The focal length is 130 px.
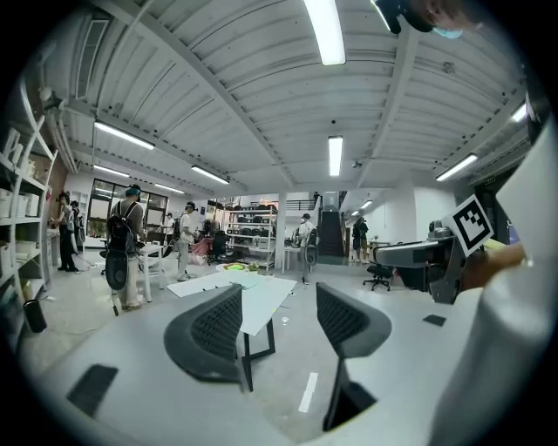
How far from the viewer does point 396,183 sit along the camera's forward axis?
3086mm

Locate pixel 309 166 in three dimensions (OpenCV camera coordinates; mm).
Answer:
(787, -1399, 3140)

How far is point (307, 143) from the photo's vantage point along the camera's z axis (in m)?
2.24

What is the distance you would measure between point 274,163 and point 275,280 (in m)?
2.45

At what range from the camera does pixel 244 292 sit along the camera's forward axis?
0.81 meters

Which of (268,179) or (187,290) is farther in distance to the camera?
(268,179)

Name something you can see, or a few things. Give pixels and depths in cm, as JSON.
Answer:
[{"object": "table", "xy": [257, 296], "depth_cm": 76.2}]

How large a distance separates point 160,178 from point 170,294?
12.604 feet

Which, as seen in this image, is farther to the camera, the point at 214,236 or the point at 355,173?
the point at 214,236

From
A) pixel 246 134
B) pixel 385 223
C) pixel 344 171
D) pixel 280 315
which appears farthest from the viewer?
pixel 385 223

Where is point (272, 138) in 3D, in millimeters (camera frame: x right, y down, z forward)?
(-117, -1543, 2173)

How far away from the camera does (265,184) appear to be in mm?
4485

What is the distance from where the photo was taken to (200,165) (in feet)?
9.79

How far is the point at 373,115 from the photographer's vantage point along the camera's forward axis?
4.335 ft

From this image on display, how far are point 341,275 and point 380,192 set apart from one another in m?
3.46

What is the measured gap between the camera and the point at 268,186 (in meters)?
4.62

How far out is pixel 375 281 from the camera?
8.370 feet

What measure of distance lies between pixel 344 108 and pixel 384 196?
4.01 m
